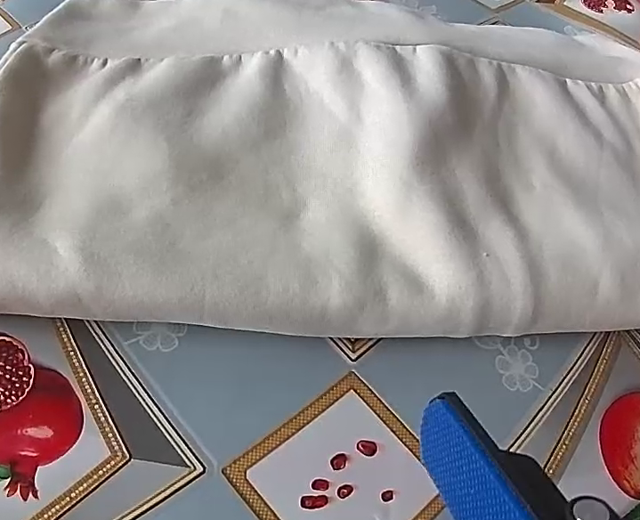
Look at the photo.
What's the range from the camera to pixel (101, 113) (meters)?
Roughly 0.259m.
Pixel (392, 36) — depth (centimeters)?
Roughly 30.9cm.
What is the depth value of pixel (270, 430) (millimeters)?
Roughly 205mm.
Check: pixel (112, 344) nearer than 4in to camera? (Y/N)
N.
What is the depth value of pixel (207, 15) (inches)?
Roughly 12.7in.
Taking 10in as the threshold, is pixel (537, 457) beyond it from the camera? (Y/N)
N.
